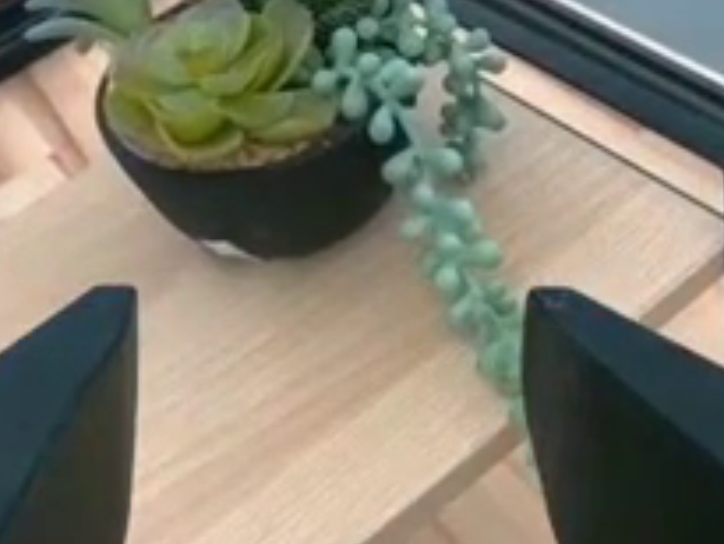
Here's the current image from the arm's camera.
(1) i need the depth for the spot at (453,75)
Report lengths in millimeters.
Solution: Depth: 351 mm.
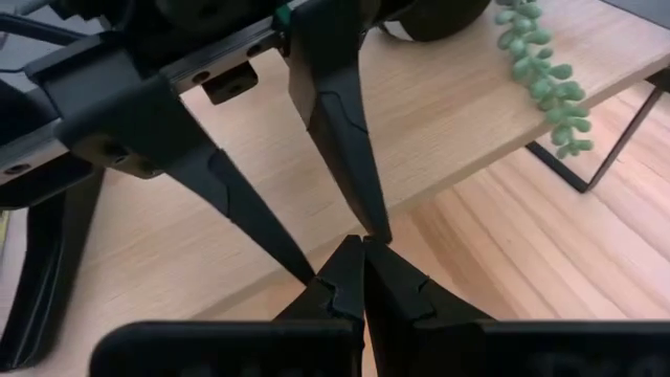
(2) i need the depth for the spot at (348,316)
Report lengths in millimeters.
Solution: Depth: 59 mm.
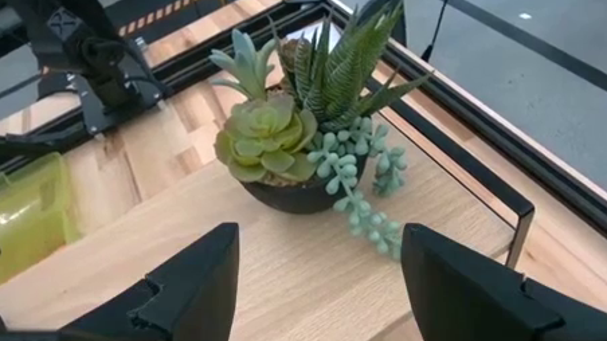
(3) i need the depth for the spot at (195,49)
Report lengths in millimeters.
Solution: Depth: 745 mm.
